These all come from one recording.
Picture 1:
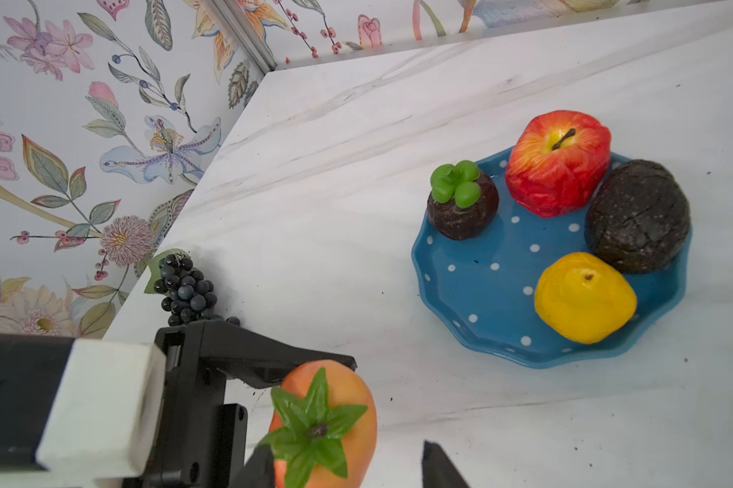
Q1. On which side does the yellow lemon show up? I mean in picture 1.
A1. Right.

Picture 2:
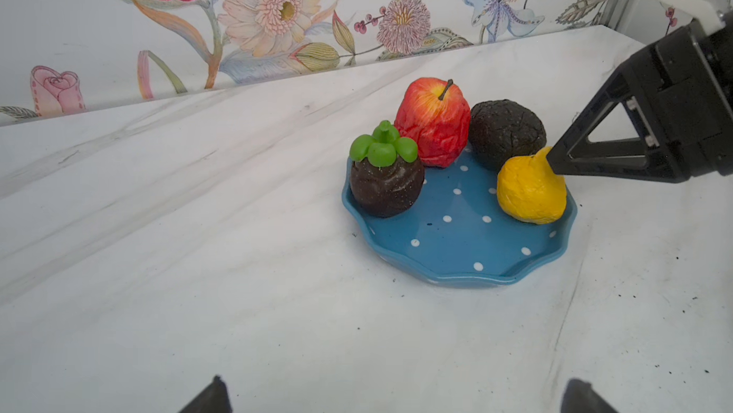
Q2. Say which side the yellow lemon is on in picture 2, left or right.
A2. Right.

